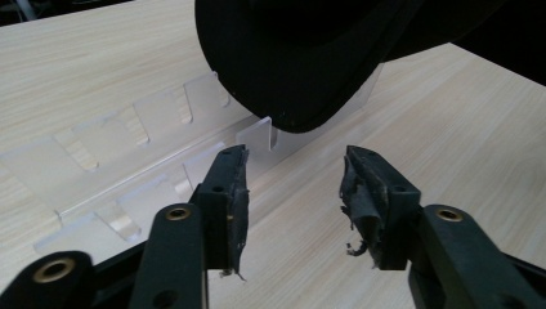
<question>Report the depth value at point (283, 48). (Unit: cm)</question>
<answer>I'd say 18.4 centimeters.</answer>
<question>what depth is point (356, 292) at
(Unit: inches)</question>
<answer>7.6 inches or so.</answer>
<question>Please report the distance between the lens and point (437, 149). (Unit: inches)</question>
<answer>About 11.4 inches from the camera.</answer>
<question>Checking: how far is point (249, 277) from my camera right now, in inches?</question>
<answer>Point (249, 277) sits about 7.6 inches away.</answer>
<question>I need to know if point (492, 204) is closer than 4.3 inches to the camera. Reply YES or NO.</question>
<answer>NO</answer>
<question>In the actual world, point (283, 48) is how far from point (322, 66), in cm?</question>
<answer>3.9 centimeters or so.</answer>
